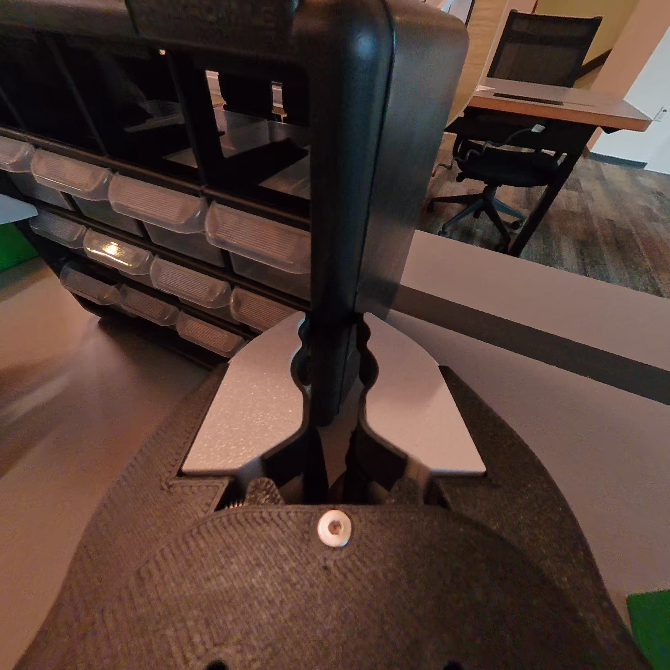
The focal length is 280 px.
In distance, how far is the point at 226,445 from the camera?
6.8 cm

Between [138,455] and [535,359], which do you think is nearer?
[138,455]

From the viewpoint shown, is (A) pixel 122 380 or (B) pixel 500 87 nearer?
(A) pixel 122 380

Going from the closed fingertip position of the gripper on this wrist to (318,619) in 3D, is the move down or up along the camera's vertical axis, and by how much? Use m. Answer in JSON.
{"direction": "down", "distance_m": 0.049}

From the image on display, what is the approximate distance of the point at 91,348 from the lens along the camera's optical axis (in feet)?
0.830

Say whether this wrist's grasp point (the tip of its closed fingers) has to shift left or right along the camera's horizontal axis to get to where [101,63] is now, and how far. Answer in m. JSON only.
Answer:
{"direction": "left", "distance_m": 0.098}

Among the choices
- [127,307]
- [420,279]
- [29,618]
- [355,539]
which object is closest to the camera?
[355,539]

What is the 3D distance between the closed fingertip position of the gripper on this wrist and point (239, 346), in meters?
0.082

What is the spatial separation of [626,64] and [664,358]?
4.870m

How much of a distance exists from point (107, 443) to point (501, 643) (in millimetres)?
247

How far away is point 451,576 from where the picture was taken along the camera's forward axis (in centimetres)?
4.4

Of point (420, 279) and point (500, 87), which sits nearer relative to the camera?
point (420, 279)

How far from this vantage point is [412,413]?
77 millimetres

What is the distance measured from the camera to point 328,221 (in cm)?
9.1

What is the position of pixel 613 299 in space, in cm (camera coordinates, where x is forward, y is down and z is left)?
(34.9, -4.4, -34.6)

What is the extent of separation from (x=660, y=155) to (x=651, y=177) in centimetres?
26.4

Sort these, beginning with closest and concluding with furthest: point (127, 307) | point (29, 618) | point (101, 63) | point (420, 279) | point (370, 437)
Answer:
point (370, 437), point (101, 63), point (29, 618), point (127, 307), point (420, 279)

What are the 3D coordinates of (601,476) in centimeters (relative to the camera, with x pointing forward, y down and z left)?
(20.5, 10.4, -19.5)

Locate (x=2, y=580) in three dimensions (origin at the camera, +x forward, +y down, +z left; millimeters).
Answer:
(149, 131, 176)

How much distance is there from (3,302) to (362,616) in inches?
16.53

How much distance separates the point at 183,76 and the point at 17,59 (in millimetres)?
117

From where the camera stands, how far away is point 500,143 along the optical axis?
1.214 metres

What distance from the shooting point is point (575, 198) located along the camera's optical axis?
96.38 inches

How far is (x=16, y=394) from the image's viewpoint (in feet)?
0.719

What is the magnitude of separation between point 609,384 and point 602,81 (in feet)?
18.095

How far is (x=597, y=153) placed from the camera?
318.8cm

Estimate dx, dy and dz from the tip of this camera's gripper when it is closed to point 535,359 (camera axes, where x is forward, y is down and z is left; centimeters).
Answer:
(13.2, 3.3, -19.8)
